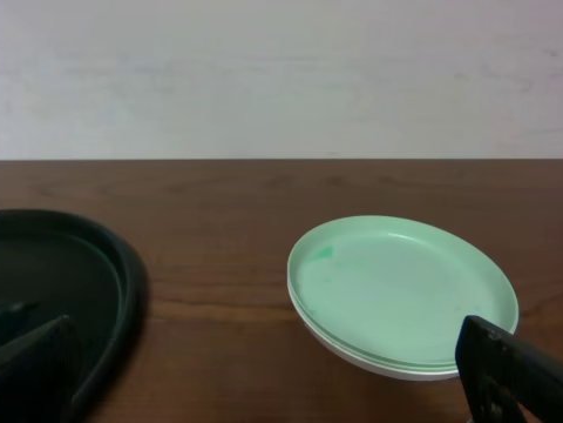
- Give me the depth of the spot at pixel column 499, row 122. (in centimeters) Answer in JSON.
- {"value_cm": 59.7}
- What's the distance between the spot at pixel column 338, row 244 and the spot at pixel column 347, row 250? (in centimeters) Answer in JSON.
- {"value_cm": 1.1}
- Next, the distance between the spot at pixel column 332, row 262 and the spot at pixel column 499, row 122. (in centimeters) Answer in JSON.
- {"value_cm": 40.6}
